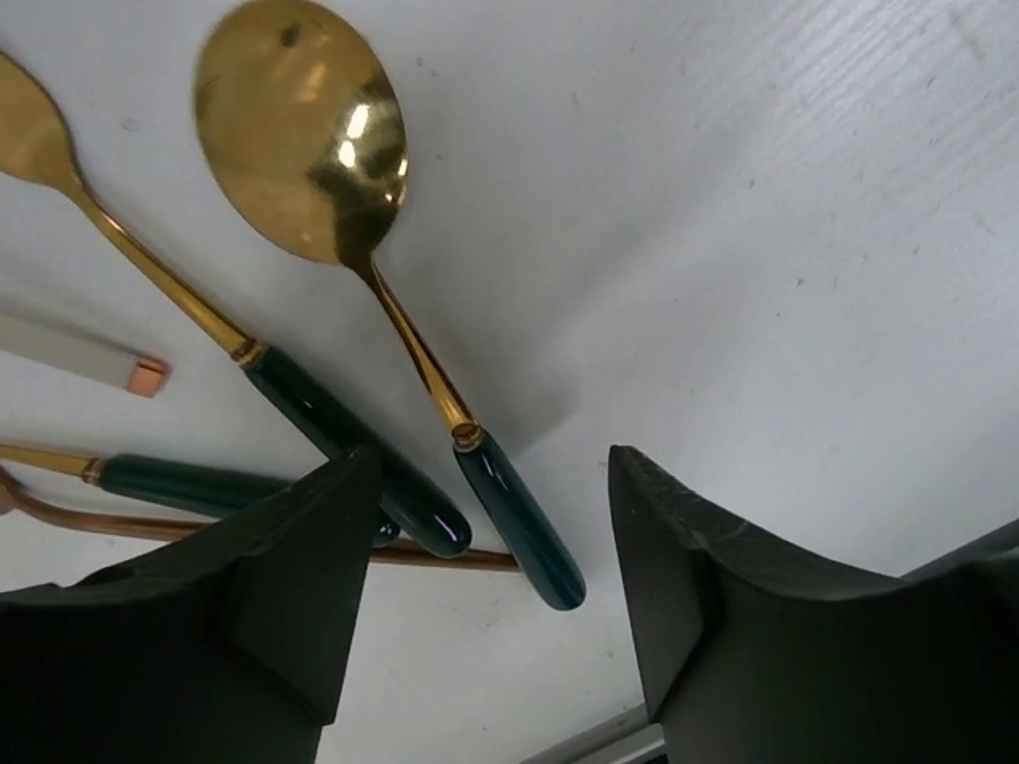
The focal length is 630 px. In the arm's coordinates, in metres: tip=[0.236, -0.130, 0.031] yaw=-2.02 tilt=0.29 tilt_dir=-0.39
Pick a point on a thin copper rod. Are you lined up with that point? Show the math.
Thin copper rod: at (478, 561)
Where the gripper would land: (493, 407)
Error right in the image ≈ -0.006 m
Error up in the image ≈ -0.061 m
Image right, in the arm's axes = (cos(yaw), sin(yaw)) = (cos(-2.02), sin(-2.02)) = (-0.434, -0.901)
Image up, in the arm's axes = (-sin(yaw), cos(yaw)) = (0.901, -0.434)
Move = error right × image right + error up × image up = -0.006 × (-0.434, -0.901) + (-0.061) × (0.901, -0.434) = (-0.052, 0.032) m
Goal = tip + move = (0.236, -0.130) + (-0.052, 0.032) = (0.184, -0.098) m
Length of the move = √((-0.052)² + 0.032²) = 0.061 m
Lined up (within 0.02 m)? 0.061 ≥ 0.02, so no
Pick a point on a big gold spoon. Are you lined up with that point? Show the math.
Big gold spoon: at (303, 136)
Where the gripper would land: (493, 407)
Error right in the image ≈ -0.036 m
Error up in the image ≈ 0.070 m
Image right, in the arm's axes = (cos(yaw), sin(yaw)) = (cos(-2.02), sin(-2.02)) = (-0.434, -0.901)
Image up, in the arm's axes = (-sin(yaw), cos(yaw)) = (0.901, -0.434)
Move = error right × image right + error up × image up = -0.036 × (-0.434, -0.901) + 0.070 × (0.901, -0.434) = (0.079, 0.002) m
Goal = tip + move = (0.236, -0.130) + (0.079, 0.002) = (0.315, -0.128) m
Length of the move = √(0.079² + 0.002²) = 0.079 m
Lined up (within 0.02 m)? 0.079 ≥ 0.02, so no
